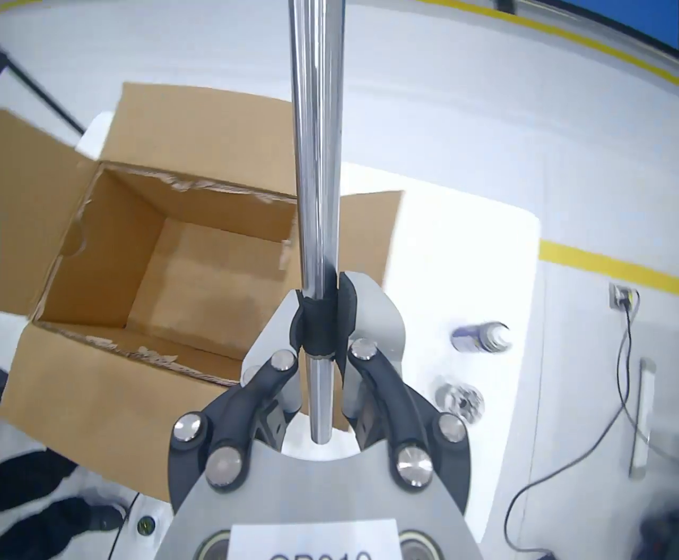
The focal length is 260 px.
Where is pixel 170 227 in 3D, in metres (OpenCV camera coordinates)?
(-0.297, -0.092, 0.466)

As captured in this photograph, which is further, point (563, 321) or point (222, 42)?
point (222, 42)

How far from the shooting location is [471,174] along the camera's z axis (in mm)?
1182

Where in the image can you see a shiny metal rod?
(313, 132)

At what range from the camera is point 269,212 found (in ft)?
1.15

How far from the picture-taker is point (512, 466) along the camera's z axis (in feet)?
2.80

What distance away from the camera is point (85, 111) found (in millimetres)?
1263

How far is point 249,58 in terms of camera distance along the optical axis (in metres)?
1.36

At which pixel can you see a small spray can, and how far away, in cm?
[479,337], 35.2 cm

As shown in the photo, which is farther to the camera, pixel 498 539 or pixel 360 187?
pixel 498 539

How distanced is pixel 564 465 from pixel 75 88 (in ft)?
9.63

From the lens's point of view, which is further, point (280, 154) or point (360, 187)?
point (360, 187)

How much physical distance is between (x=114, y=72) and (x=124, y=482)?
204.6 centimetres

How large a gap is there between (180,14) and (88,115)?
35.42 inches

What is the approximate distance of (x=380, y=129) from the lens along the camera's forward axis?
1.25 meters

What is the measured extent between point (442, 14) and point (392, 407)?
2241mm

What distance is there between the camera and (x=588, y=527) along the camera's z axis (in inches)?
31.12

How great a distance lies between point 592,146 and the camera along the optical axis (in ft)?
4.00

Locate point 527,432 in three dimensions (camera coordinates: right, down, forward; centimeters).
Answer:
(70.9, 56.0, 87.8)
